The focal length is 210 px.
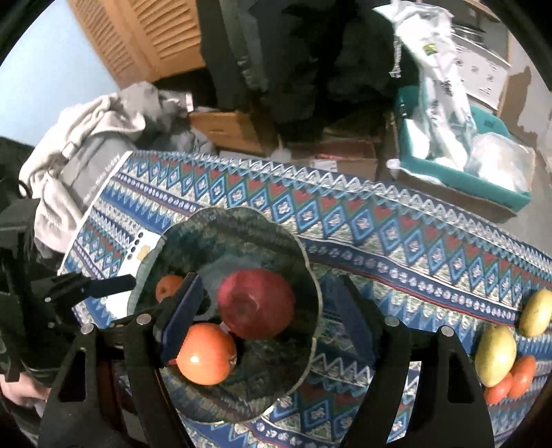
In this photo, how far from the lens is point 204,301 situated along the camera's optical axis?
0.255 meters

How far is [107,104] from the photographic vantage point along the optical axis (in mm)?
393

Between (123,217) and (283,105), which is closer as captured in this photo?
(123,217)

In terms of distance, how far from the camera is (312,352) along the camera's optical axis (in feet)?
0.466

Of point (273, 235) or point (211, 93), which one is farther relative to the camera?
point (211, 93)

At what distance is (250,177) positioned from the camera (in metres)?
0.310

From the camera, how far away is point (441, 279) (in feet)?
0.595

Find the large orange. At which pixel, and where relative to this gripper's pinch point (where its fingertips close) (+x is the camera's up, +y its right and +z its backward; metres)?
(207, 353), offset (-0.081, -0.055, -0.031)

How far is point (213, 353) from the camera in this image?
161mm

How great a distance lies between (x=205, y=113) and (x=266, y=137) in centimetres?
28.0

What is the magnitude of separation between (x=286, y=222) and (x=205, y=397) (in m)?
0.248

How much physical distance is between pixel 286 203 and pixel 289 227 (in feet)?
0.111

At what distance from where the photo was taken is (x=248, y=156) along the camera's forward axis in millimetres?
861

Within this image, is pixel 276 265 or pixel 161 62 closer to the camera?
pixel 276 265

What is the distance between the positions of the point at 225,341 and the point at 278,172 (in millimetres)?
226

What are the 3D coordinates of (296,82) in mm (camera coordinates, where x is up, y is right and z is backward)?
(284, 59, -361)

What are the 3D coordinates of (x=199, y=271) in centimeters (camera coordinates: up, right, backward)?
(-6.7, -9.4, -27.9)

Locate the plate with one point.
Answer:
(242,215)

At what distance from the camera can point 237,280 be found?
187 millimetres
